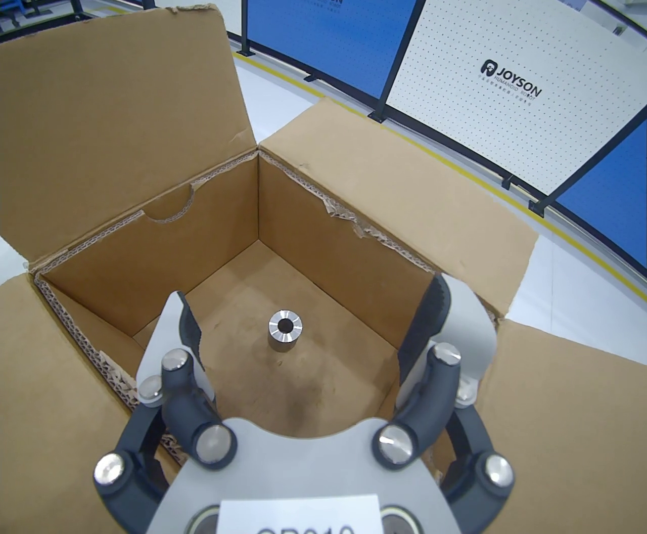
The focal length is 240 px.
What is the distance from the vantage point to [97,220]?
0.174 meters

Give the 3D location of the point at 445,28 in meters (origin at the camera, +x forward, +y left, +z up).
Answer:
(1.442, -0.878, 1.579)

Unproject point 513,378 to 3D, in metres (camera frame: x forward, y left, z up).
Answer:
(0.179, -0.155, -0.085)

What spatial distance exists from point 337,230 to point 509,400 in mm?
205

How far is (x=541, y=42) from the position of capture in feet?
4.023

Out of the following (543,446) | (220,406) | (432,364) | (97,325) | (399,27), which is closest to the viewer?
(432,364)

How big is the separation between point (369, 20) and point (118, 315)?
2.402 metres

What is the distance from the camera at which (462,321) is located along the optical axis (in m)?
0.081

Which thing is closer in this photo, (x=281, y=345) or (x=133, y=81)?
(x=133, y=81)

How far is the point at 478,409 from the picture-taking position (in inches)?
6.72

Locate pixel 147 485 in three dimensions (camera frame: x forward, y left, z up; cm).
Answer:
(6.3, 4.5, -5.9)

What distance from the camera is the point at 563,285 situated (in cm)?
139.4

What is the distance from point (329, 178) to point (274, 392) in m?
0.248

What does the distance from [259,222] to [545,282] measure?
1799mm

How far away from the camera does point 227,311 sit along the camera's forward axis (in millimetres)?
323

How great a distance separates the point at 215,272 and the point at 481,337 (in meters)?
0.329

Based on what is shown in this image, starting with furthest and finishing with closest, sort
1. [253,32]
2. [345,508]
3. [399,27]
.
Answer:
[253,32]
[399,27]
[345,508]

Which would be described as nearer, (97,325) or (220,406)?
(97,325)

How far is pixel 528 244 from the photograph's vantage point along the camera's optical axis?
0.243 meters

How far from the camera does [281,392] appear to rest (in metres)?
0.286

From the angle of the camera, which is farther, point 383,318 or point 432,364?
point 383,318

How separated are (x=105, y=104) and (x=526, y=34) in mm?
2216

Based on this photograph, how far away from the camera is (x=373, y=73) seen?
6.097ft
